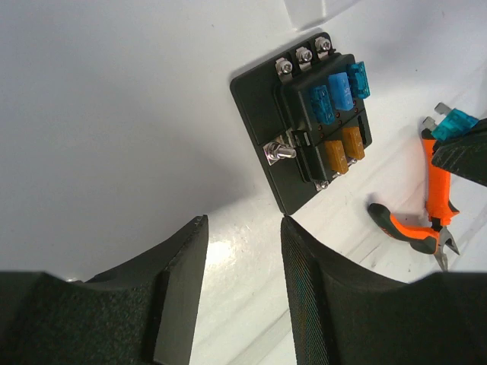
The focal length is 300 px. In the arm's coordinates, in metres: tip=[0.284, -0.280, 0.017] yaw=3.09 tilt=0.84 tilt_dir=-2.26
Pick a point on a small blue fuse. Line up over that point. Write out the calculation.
Small blue fuse: at (318, 94)
Spot straight below the gripper: (220, 213)
Gap right in the picture ≈ 0.042 m
Gap up in the picture ≈ 0.060 m
Picture right, in the arm's axes = (cos(yaw), sin(yaw)) = (cos(3.09), sin(3.09)) = (-0.999, 0.052)
Picture up, in the arm's axes = (-sin(yaw), cos(yaw)) = (-0.052, -0.999)
Move = gap right * picture right + gap up * picture up = 0.042 * (-0.999, 0.052) + 0.060 * (-0.052, -0.999) = (-0.045, -0.058) m
Target = tip + move = (0.284, -0.280) + (-0.045, -0.058) = (0.239, -0.338) m
Length of the move = sqrt((-0.045)^2 + (-0.058)^2) = 0.073 m
Already lined up (within 0.02 m)? 0.073 >= 0.02, so no
